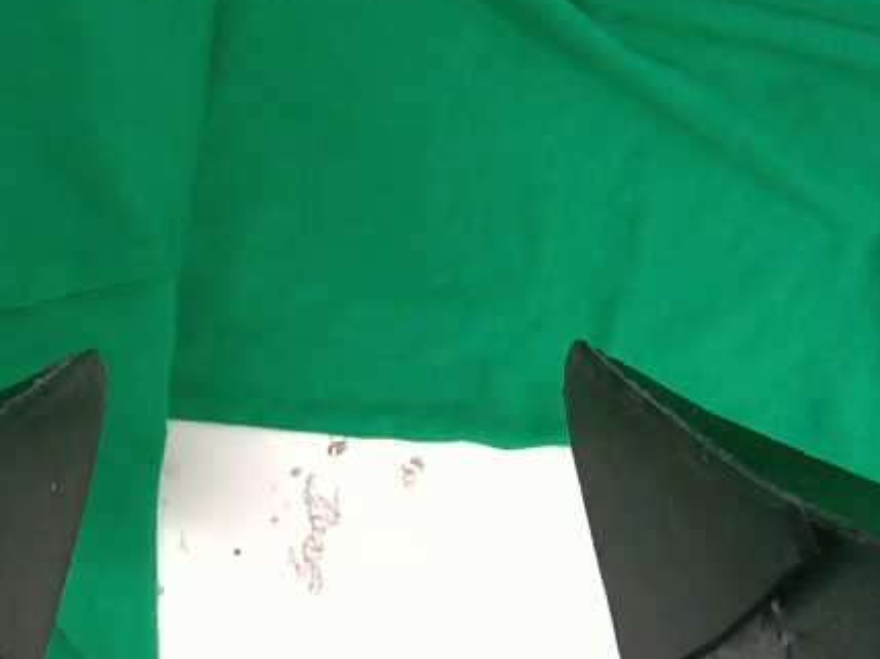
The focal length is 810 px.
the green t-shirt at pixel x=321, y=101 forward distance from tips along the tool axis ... 3.8 inches
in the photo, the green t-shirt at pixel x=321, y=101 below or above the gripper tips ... above
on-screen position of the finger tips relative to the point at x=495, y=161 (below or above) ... below
